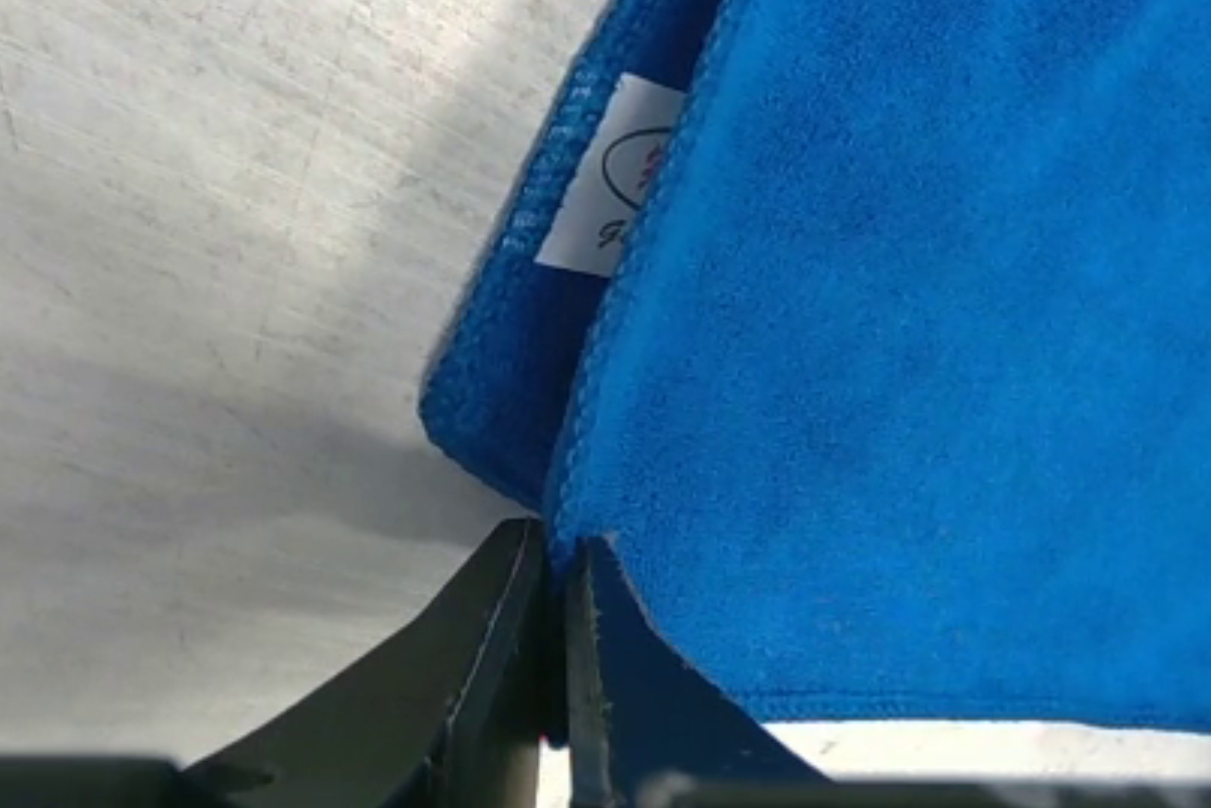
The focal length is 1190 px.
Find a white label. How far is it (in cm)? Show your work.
Position in the image: (622, 161)
Opposite edges: (572, 270), (652, 85)
Span in pixels = sqrt((652 - 572)^2 + (270 - 85)^2) = 202 px
Physical span ≈ 2.5 cm
Distance from the camera = focal length * physical span / span in pixels = 1190 * 2.5 / 202 = 14.7 cm
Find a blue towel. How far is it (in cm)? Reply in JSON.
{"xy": [1092, 251], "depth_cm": 19.6}
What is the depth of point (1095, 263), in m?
0.198
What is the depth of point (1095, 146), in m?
0.184
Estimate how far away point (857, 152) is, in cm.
16.0
